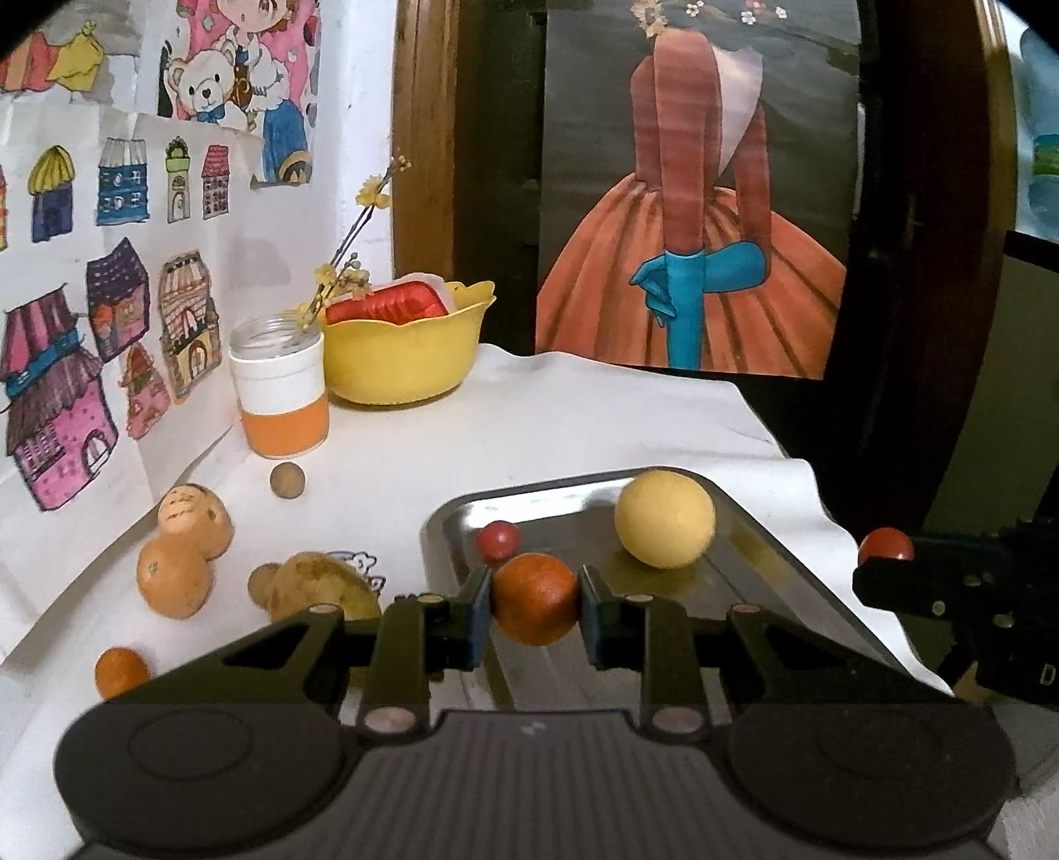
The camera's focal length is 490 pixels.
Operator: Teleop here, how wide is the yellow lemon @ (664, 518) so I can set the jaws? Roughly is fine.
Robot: ~60 millimeters.
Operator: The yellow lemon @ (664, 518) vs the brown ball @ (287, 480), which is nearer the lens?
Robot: The yellow lemon.
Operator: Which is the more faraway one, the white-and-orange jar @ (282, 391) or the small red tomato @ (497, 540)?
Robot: The white-and-orange jar.
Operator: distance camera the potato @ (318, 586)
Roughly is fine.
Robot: ~193 millimeters.
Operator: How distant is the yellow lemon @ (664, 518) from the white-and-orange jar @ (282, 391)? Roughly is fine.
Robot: ~298 millimeters.
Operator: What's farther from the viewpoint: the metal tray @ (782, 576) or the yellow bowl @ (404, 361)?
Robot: The yellow bowl.
